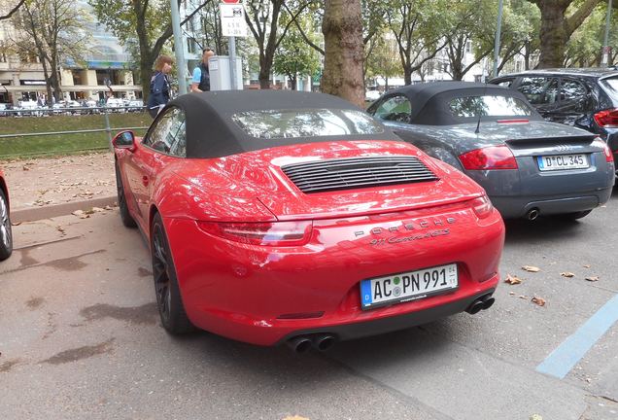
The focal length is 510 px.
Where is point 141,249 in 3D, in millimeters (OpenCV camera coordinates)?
(-1586, 372, 4863)

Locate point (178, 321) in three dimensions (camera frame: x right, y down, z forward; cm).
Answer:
(-75, 64, 295)

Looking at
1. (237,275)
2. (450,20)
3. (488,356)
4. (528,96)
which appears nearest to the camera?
(237,275)

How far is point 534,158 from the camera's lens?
445 cm

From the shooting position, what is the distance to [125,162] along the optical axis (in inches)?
191

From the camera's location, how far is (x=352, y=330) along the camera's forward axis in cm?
237

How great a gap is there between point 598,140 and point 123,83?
75.3 m

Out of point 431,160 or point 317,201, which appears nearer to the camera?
point 317,201

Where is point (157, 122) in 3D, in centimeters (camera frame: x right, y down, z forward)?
(-127, -73, 432)

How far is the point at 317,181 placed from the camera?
2.62 metres

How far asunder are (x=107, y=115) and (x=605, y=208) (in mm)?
9247

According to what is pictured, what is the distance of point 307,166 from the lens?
277 cm

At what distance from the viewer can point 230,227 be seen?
236 cm

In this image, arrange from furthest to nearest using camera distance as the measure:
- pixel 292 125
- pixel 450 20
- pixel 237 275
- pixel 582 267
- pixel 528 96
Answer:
pixel 450 20
pixel 528 96
pixel 582 267
pixel 292 125
pixel 237 275

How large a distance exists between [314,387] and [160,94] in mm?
6969

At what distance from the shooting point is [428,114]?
17.6 ft

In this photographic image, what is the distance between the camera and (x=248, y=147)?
3039 millimetres

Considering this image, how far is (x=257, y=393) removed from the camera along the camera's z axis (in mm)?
2514

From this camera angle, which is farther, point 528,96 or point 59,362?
point 528,96

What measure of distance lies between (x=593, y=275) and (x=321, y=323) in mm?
2732

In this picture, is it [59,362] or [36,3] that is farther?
[36,3]

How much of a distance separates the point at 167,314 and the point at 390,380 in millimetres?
1360

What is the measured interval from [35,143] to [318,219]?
12.8 m
